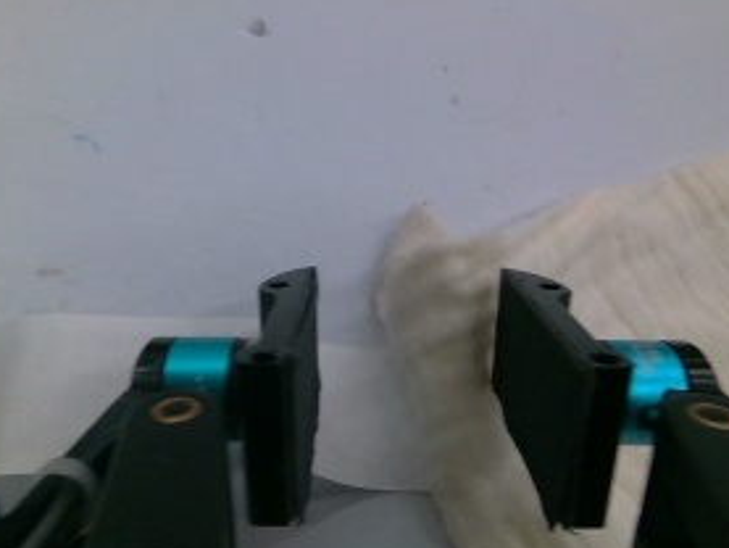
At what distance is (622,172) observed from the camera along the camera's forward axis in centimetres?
16.3

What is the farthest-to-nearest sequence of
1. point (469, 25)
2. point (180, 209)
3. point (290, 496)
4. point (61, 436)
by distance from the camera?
point (469, 25)
point (180, 209)
point (61, 436)
point (290, 496)

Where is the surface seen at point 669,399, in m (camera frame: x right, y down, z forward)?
(0.038, 0.016, 0.072)

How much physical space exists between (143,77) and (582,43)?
0.136 m

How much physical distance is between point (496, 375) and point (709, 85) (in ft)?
0.487

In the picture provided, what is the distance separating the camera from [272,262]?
0.422 feet

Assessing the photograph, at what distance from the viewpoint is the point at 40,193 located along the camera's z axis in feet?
0.414

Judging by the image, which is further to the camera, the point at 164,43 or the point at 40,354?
the point at 164,43

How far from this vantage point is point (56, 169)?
0.130 meters

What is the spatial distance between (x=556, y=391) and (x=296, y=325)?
37 millimetres

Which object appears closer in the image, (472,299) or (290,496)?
(290,496)

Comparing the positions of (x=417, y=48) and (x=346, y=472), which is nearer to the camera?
(x=346, y=472)

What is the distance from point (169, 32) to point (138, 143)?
0.039 m

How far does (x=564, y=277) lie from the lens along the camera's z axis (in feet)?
0.466

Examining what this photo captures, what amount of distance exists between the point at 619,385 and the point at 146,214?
0.338ft

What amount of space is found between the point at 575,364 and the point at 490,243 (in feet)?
0.233

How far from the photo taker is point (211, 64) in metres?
0.153

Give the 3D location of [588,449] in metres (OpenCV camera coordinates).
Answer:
(0.028, 0.022, 0.072)

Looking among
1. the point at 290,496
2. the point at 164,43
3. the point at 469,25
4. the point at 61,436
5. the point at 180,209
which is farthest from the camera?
the point at 469,25

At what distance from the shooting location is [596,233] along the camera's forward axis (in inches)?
5.93

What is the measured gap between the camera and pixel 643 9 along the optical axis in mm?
204

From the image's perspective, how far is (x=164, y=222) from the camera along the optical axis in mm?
128

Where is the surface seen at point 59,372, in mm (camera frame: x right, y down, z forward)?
(-59, 19, 109)
